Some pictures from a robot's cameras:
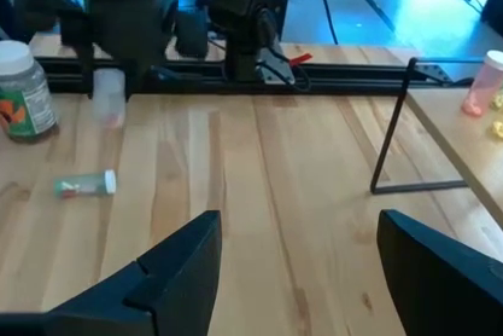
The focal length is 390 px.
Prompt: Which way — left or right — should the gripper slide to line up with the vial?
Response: left

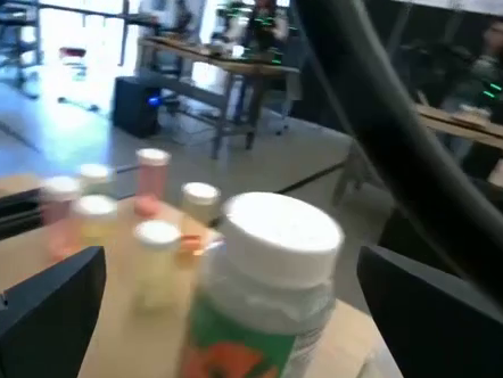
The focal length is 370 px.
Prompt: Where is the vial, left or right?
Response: left

